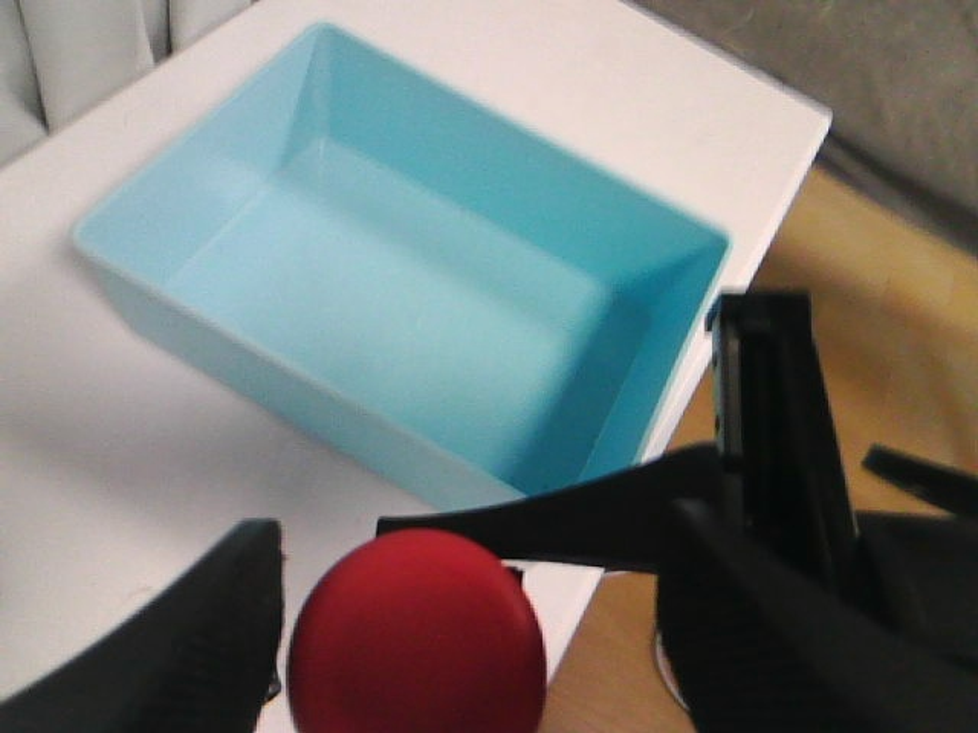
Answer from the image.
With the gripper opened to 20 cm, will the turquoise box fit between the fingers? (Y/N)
N
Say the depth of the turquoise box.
~52.2 cm
